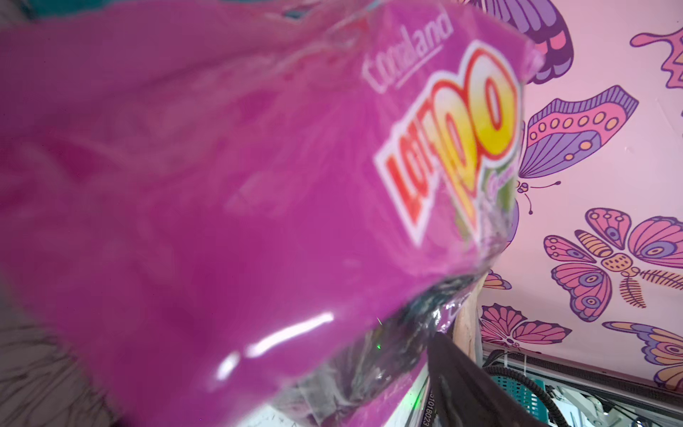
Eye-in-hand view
**How far does the camera sit from the surface at <538, 105> (cm)? A rough figure will do.**
34

**Work out how far the surface at <592, 275> is from the camera's viewpoint. Report lengths in cm. A rough figure will do.**
39

**What's the range from the camera to the surface at <517, 93> (cm)? A rough figure will do.**
7

**What is the distance between the camera and the surface at <499, 284> (cm)? A rough figure will do.**
49

**What distance separates the surface at <522, 409> from the surface at <596, 128> (cm)? A rough figure will do.**
43

